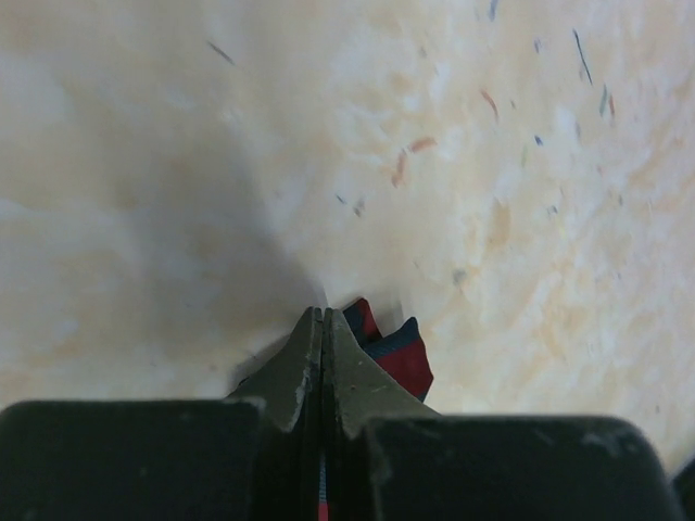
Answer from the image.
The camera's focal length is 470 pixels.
the spot at column 260, row 396/the spot at column 186, row 492 closer to camera	The spot at column 186, row 492.
the spot at column 603, row 334 depth from viewpoint	26.4 cm.
Euclidean distance the spot at column 186, row 492 to the spot at column 136, row 76	10.6 cm.
the spot at column 136, row 76 range from camera	10.8 cm.
real distance the spot at column 397, row 322 to the spot at column 260, row 396	10.1 cm.
